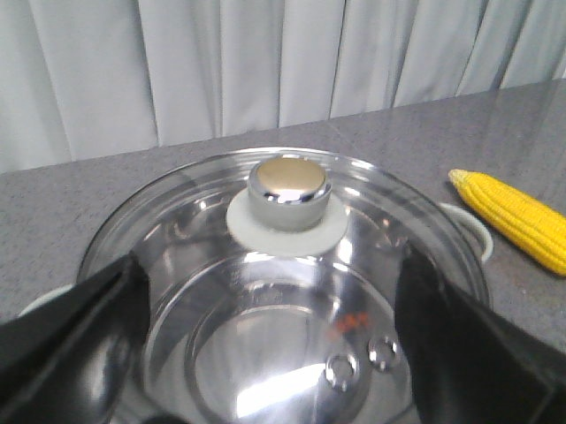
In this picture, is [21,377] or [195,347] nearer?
[21,377]

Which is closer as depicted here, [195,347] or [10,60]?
[195,347]

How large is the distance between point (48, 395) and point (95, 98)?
54.8 cm

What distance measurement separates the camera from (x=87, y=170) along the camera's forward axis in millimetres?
579

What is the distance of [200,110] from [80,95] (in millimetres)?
155

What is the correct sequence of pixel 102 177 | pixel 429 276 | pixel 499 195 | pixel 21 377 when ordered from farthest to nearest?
1. pixel 102 177
2. pixel 499 195
3. pixel 429 276
4. pixel 21 377

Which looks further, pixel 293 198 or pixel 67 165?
pixel 67 165

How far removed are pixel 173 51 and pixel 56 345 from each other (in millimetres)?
537

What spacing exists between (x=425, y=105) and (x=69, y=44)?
0.578 meters

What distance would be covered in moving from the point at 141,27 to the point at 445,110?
51.9 cm

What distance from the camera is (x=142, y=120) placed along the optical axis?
23.66 inches

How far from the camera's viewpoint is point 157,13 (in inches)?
20.55

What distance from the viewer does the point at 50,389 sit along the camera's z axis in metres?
0.070

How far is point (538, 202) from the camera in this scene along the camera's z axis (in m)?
0.480

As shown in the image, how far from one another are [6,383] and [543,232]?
491mm

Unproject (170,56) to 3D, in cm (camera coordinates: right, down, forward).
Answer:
(-14.6, -17.5, 55.9)

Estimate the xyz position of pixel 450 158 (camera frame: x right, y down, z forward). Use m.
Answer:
(0.244, -0.050, 0.638)

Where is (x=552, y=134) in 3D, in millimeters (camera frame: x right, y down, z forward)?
(436, -94, 711)

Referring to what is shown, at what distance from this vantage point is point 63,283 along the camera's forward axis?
0.422 metres

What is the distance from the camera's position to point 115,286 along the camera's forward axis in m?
0.091

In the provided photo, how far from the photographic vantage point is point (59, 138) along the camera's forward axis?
56.9cm

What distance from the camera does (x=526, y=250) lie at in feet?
1.525

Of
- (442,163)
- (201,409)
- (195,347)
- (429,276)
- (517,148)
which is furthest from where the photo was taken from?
(517,148)
